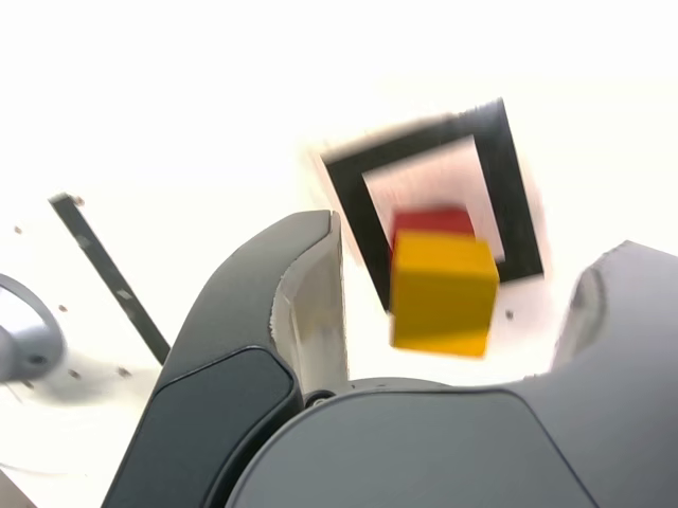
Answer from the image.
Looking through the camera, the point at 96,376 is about 35 cm away.
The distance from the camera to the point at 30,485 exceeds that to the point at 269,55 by 23 cm.
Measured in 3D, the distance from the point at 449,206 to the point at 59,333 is 32 cm.
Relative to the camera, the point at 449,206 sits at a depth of 23 cm.
